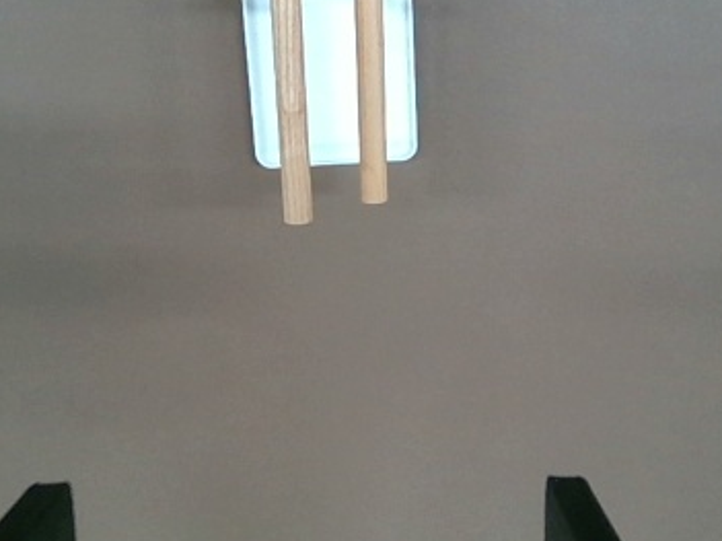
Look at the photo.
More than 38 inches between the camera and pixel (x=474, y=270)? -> nope
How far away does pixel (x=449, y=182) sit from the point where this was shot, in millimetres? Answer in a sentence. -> Along the camera's viewing axis, pixel (x=449, y=182) is 525 millimetres out.
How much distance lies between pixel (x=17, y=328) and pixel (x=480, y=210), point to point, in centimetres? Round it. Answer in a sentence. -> The direct distance between pixel (x=17, y=328) and pixel (x=480, y=210) works out to 32 centimetres.
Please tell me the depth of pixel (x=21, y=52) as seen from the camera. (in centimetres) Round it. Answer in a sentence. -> Measured from the camera, pixel (x=21, y=52) is 49 centimetres away.
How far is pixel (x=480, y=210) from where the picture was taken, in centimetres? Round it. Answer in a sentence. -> From the viewpoint of this photo, pixel (x=480, y=210) is 53 centimetres away.
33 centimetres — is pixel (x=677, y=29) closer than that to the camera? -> nope
